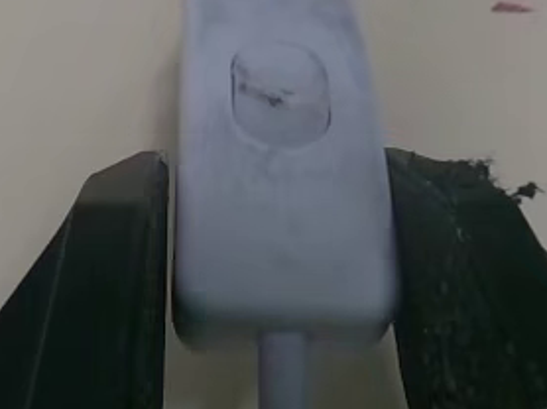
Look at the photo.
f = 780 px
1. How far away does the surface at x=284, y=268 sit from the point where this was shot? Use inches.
I'd say 3.4 in.
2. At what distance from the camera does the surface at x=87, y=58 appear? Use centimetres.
13.1 cm or so.
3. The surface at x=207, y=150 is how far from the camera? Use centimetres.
It's 9.2 cm away.
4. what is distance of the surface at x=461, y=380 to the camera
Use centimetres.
7.5 cm or so.
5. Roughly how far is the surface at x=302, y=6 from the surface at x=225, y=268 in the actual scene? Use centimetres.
Around 4.2 cm.
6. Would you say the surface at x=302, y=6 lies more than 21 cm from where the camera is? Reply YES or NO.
NO
